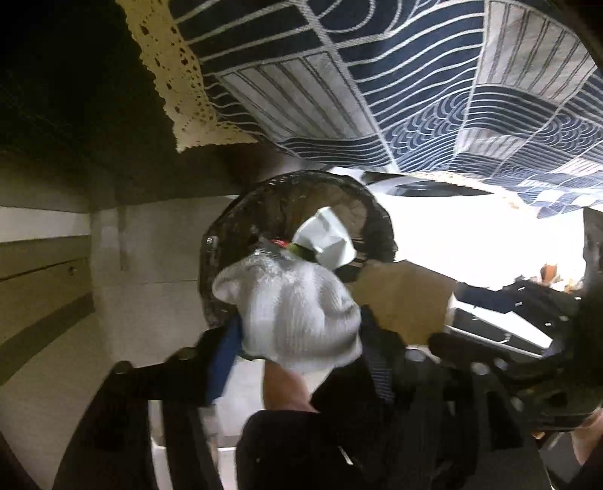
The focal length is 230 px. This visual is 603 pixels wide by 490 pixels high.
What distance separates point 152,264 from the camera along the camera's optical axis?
2.153 feet

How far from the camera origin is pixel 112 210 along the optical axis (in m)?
0.59

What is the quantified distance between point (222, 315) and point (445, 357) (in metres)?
0.22

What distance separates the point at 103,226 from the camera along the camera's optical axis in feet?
1.91

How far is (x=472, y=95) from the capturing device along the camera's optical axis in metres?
0.09

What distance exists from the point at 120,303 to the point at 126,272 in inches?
4.93

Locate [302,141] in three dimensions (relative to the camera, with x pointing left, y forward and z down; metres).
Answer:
(0.000, 0.138, -0.071)

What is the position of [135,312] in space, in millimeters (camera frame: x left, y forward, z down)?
(590, 648, 214)

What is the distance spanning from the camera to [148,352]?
67.2 centimetres

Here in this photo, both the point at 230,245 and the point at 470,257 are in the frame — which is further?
the point at 470,257

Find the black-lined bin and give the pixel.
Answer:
[298,211]

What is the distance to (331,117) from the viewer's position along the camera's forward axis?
0.10 meters

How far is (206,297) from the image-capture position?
0.22 m

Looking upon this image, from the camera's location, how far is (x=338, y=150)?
0.15 m

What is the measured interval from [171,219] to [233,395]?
70.2 cm

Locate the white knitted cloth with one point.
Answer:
[294, 313]

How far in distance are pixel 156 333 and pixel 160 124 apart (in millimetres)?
770

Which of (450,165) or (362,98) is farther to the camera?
(450,165)

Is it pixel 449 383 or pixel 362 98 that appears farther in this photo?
pixel 362 98
